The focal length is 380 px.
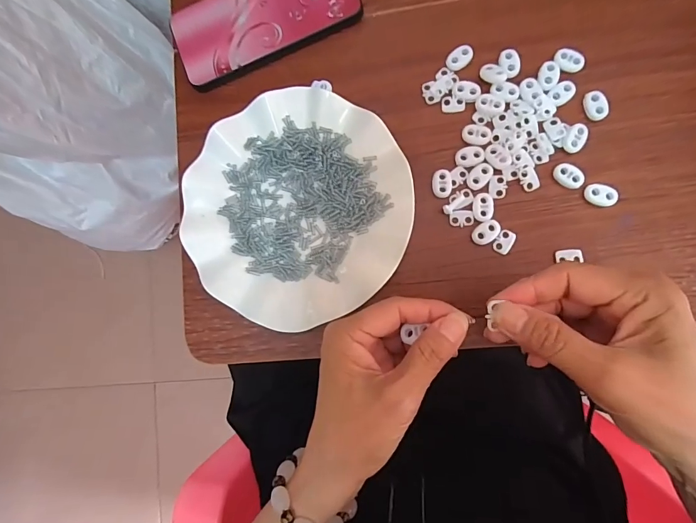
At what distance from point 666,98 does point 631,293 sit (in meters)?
0.20

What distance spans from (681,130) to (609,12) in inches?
4.29

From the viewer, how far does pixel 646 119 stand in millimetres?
294

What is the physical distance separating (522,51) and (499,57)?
0.02 m

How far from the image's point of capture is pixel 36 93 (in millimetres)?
459

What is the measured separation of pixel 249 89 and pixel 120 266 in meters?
1.62

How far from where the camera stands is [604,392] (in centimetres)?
18.1

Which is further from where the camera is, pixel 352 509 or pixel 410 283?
pixel 410 283

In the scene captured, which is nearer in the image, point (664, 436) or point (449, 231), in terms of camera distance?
point (664, 436)

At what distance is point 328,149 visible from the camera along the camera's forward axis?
315 millimetres

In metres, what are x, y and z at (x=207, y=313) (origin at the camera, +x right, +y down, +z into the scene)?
(-0.121, 0.045, 0.330)

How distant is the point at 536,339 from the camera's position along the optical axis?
200mm

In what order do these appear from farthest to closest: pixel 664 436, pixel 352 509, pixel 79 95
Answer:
pixel 79 95
pixel 352 509
pixel 664 436

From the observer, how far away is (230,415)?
1.420ft

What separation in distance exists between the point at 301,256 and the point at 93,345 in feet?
5.42

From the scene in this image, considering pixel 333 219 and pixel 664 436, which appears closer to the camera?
pixel 664 436

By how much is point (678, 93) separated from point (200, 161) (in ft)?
1.26

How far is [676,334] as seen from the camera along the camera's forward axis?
181 mm

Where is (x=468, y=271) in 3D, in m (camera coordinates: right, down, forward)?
(0.096, 0.008, 0.306)

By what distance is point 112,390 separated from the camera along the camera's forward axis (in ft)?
5.30

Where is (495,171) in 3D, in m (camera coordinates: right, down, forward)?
(0.117, -0.071, 0.304)

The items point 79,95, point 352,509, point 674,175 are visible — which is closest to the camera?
point 352,509

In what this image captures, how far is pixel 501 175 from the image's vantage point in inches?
11.93
